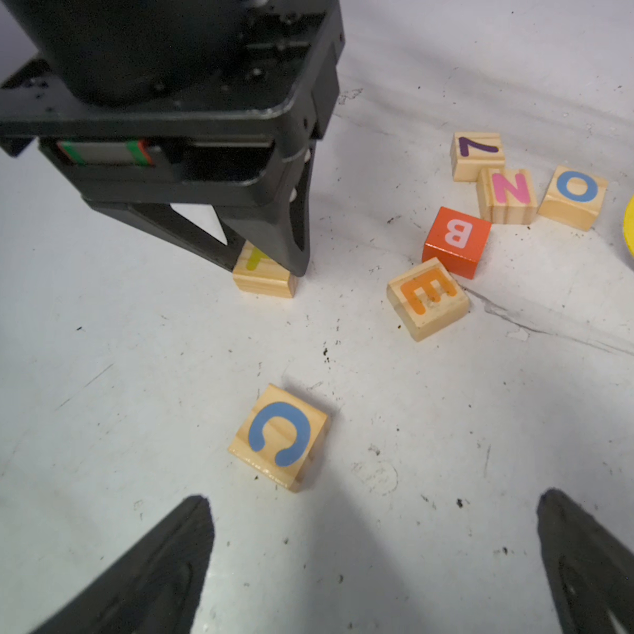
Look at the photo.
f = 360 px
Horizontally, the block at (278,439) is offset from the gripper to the left.
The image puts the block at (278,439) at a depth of 6 inches.
